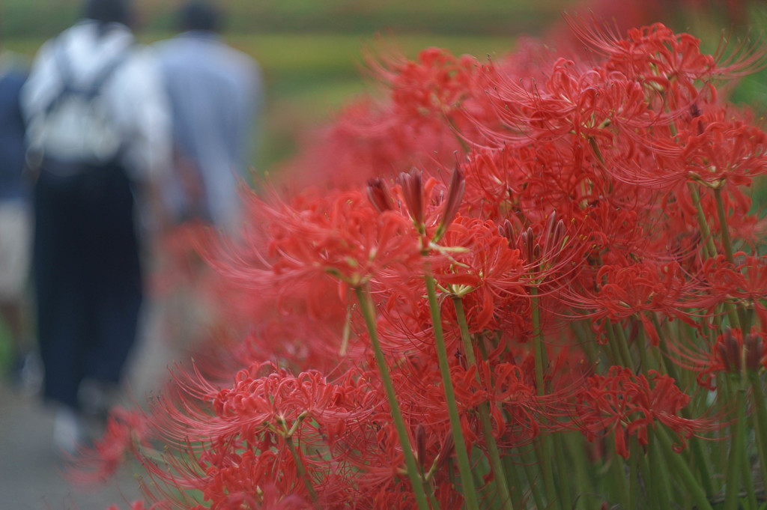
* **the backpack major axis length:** 1.4 feet
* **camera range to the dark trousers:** 14.9 feet
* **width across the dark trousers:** 1.2 feet
